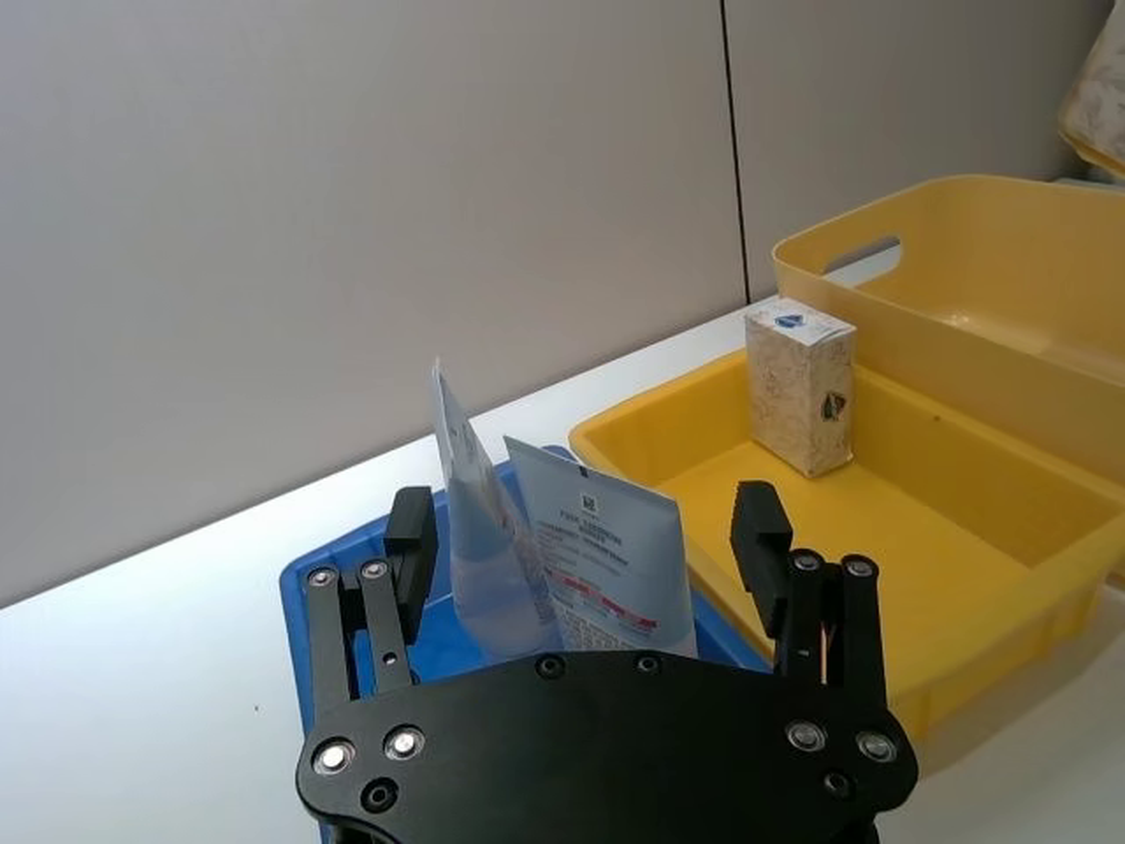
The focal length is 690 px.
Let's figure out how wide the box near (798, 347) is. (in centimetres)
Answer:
~6.3 centimetres
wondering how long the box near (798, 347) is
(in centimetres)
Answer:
~10.8 centimetres
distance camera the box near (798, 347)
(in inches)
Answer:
~15.9 inches
